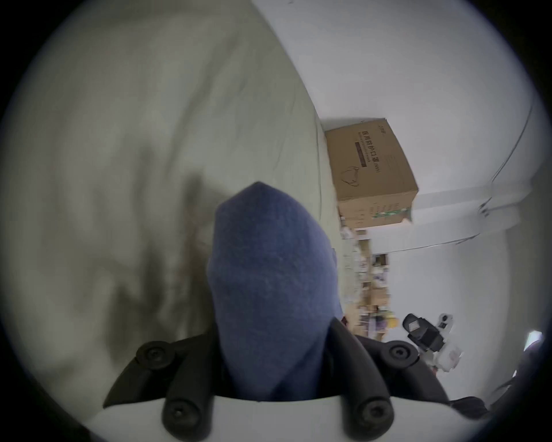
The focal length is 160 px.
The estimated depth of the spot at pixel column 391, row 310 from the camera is 226.1cm.
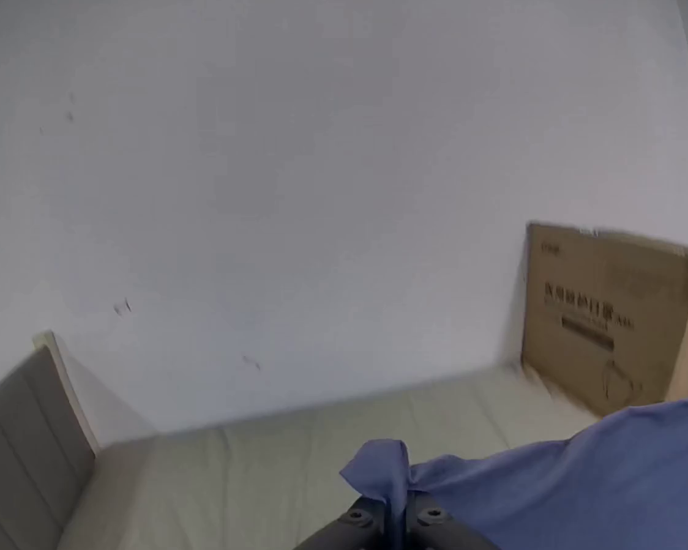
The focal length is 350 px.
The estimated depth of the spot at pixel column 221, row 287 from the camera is 88.7cm.
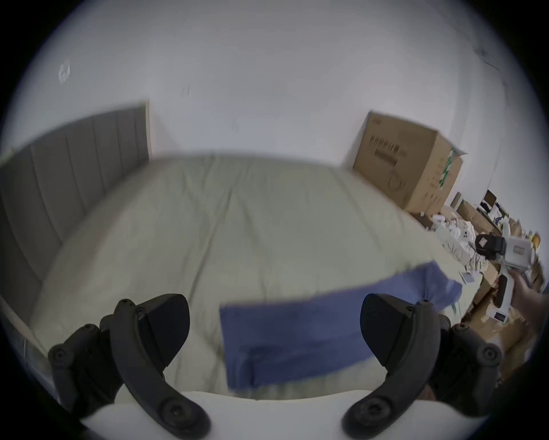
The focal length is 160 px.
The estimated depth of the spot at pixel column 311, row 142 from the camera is 100.6cm.
